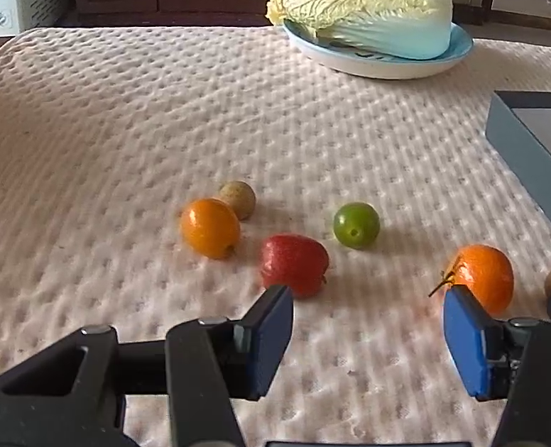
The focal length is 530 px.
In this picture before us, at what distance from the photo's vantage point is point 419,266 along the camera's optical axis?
29.5cm

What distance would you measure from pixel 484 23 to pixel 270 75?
210.7cm

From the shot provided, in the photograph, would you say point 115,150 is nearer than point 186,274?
No

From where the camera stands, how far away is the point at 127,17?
5.837 feet

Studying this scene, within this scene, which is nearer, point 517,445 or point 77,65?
point 517,445

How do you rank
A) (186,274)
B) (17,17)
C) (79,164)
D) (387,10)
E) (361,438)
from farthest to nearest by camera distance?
(17,17) → (387,10) → (79,164) → (186,274) → (361,438)

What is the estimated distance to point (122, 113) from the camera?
422 mm

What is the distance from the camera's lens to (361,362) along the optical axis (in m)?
0.244

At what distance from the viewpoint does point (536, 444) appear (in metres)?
0.059

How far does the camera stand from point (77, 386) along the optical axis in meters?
0.081

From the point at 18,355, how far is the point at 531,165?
343 mm

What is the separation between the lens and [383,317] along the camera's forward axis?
26.6 centimetres

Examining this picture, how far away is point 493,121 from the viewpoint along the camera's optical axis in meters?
0.394

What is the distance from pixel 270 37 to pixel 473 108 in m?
0.240

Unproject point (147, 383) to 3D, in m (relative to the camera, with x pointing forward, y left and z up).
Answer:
(0.098, 0.026, -0.031)

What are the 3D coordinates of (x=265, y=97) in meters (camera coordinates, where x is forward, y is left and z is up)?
(0.454, 0.010, 0.109)

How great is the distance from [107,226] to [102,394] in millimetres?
247

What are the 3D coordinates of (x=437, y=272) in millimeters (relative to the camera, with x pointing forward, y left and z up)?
(291, -91, -28)

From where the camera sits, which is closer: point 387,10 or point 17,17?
point 387,10

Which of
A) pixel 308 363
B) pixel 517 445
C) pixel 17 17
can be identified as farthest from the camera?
pixel 17 17

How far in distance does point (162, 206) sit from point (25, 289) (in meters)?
0.104

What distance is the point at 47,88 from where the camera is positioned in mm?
458

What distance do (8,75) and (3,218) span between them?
241 millimetres
